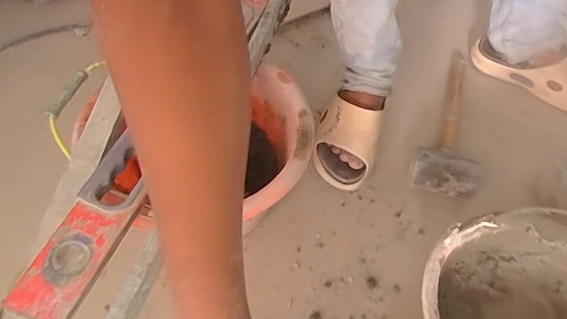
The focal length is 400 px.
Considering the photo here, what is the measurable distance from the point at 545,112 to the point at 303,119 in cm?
55.2

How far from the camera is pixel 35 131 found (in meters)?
0.828

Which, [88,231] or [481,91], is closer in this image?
[88,231]

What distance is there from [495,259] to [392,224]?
0.168m

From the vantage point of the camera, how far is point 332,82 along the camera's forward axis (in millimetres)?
814

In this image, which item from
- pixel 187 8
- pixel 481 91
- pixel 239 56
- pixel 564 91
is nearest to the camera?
pixel 187 8

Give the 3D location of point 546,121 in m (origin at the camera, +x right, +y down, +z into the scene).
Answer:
(0.515, -0.073, 0.763)

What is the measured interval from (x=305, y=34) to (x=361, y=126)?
0.309m

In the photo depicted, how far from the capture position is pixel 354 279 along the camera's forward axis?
0.599 m

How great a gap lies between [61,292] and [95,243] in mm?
50

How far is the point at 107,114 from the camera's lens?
1.639 ft

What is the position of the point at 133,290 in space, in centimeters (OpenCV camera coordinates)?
(-13.5, 11.9, 37.6)

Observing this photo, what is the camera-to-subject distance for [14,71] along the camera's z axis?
2.752 ft

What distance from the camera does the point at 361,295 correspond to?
1.921ft

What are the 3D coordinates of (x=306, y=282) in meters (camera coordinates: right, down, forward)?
(0.035, 0.181, 0.597)

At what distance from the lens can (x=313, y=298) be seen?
23.03 inches

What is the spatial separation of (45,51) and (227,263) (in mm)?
821

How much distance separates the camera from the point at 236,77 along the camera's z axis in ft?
0.865

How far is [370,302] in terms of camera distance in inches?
22.86

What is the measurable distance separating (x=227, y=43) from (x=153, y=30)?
0.046 meters

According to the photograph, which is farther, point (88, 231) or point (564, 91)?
point (564, 91)

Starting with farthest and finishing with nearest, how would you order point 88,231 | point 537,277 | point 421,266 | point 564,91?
1. point 564,91
2. point 421,266
3. point 537,277
4. point 88,231
